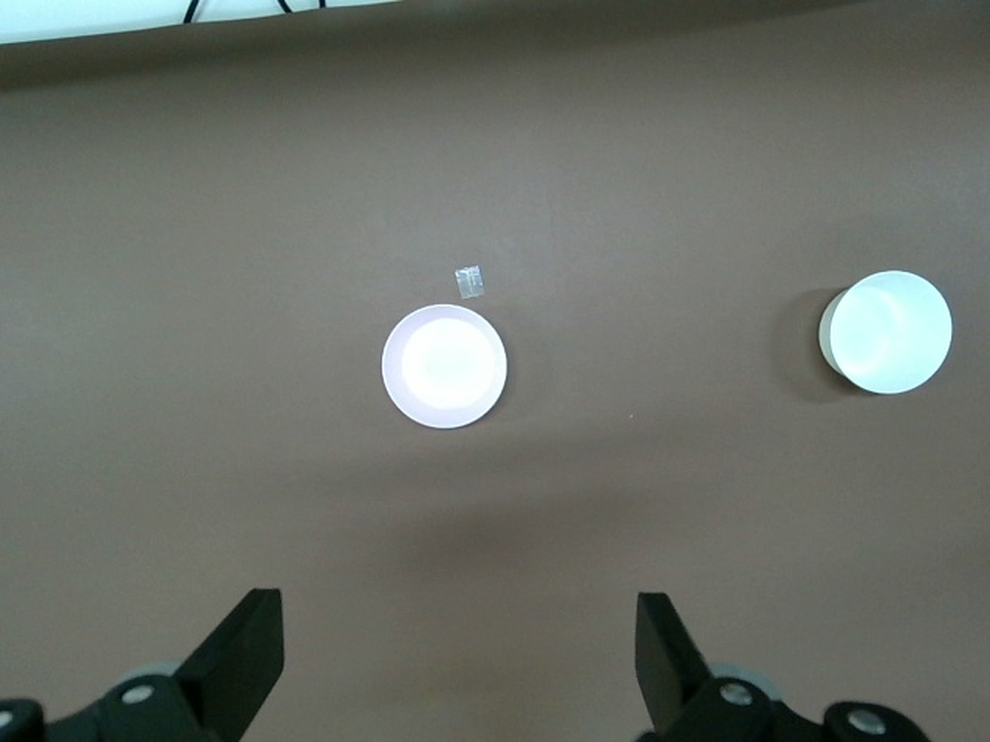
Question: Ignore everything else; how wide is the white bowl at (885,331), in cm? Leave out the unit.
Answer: 12.5

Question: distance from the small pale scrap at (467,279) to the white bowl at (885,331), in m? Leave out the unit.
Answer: 0.431

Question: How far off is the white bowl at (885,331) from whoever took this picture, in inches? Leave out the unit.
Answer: 24.0

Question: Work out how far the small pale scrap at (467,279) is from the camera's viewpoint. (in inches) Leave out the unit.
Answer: 24.1

